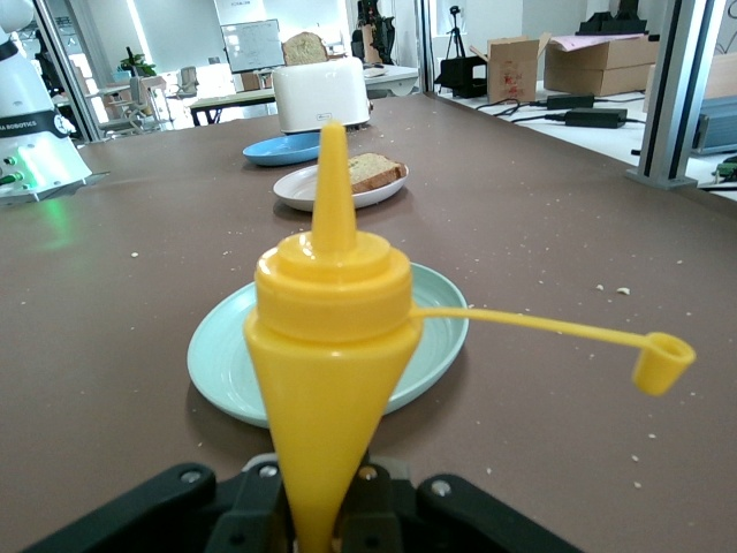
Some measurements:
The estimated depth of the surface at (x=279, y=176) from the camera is 81 centimeters.
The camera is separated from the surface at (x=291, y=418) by 10 centimeters.
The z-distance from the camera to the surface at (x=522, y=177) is 64 centimeters.
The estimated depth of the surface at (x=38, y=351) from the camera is 38 centimeters.
